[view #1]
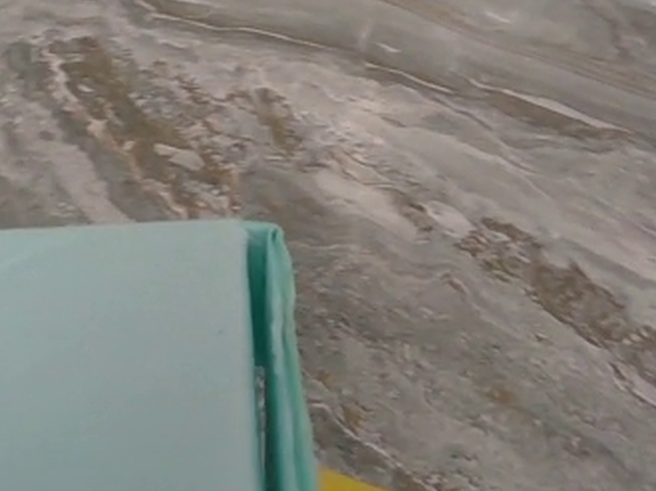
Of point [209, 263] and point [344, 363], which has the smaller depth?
point [209, 263]
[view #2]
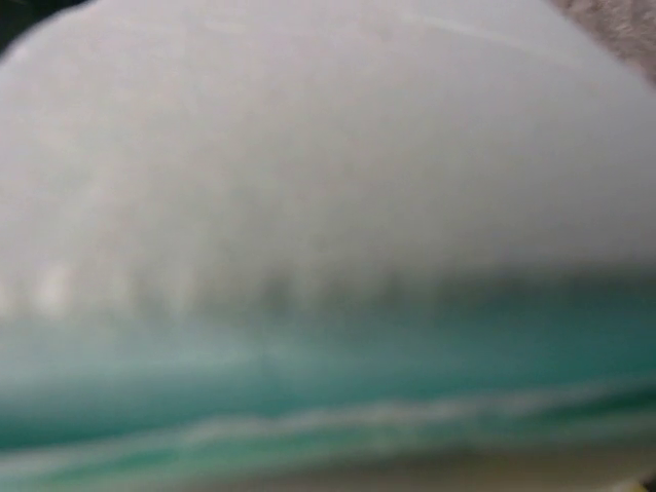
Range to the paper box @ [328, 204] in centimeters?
approximately 11.8 cm
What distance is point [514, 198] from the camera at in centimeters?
approximately 12.4 cm
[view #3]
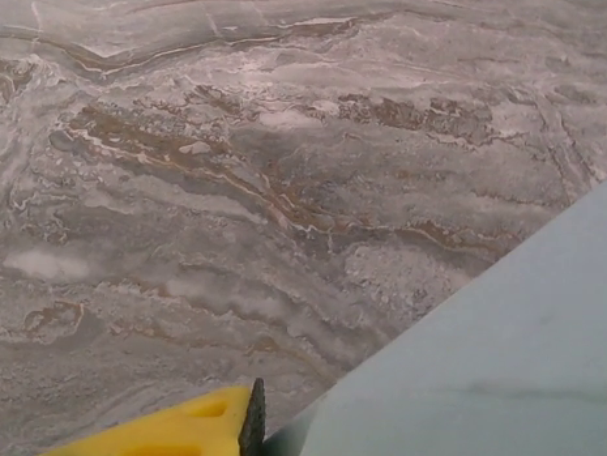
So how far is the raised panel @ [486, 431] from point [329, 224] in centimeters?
approximately 21.4 cm
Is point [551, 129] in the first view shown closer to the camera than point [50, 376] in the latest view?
nope
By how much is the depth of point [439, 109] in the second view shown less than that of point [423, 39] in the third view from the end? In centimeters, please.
20.4 cm
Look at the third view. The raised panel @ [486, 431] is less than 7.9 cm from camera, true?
yep
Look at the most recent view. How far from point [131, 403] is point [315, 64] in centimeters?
approximately 24.4 cm
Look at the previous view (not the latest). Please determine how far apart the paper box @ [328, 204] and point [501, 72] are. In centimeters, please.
approximately 7.9 cm
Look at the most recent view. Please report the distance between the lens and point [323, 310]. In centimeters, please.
approximately 24.1 cm
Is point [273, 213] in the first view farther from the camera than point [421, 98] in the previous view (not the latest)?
yep
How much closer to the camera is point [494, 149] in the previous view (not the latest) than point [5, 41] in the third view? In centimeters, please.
15.4 cm
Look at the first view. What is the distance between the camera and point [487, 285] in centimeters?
approximately 25.9 cm
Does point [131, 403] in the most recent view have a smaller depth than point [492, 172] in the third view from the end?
yep
